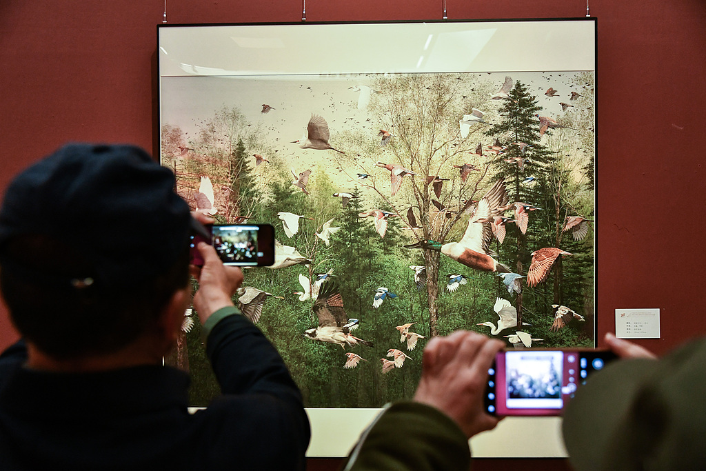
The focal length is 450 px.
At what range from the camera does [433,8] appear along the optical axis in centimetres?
147

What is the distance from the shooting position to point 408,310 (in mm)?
1428

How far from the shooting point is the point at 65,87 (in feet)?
5.00

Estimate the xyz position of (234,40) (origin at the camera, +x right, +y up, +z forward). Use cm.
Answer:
(-38, 62, 144)

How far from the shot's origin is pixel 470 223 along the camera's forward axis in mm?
1417

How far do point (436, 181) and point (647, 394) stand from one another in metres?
1.17

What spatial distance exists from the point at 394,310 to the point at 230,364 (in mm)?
877

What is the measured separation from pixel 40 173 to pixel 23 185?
2 centimetres

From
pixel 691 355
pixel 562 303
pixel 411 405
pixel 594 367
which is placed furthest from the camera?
pixel 562 303

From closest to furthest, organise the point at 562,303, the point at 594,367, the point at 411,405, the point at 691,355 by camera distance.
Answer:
the point at 691,355
the point at 411,405
the point at 594,367
the point at 562,303

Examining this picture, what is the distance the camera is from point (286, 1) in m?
1.50

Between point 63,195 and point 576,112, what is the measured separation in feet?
4.71

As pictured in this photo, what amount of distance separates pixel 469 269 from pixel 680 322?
0.72 metres

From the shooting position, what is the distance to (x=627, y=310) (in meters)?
1.46

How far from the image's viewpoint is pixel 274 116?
145 centimetres

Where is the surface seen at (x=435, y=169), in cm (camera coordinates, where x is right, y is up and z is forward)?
(26, 21, 143)

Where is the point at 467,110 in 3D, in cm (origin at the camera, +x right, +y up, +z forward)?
(36, 39, 142)

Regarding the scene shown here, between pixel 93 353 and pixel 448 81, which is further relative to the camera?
pixel 448 81

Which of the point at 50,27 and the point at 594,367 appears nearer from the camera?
the point at 594,367

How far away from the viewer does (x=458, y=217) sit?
4.66 ft

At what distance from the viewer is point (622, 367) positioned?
0.40 meters

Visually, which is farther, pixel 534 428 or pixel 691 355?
pixel 534 428

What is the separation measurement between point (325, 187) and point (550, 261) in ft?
2.45
